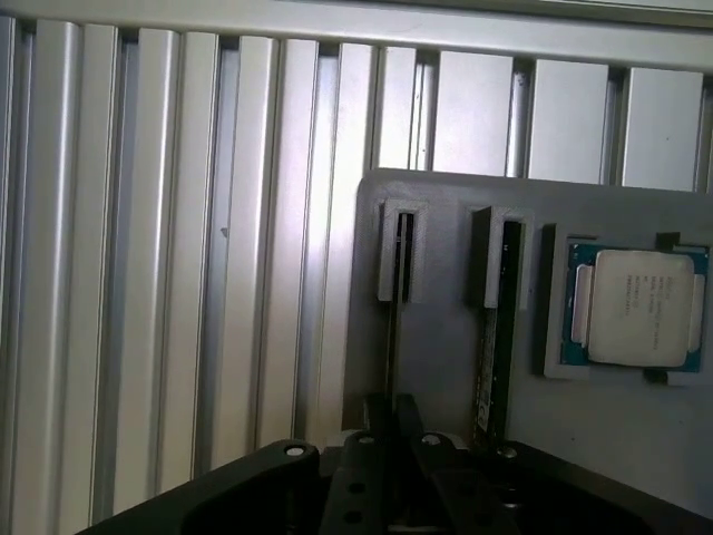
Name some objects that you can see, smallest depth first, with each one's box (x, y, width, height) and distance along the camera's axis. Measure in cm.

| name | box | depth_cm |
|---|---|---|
| CPU processor chip | [560, 243, 149, 128] | 15.7 |
| gray plastic tray | [344, 169, 369, 349] | 17.2 |

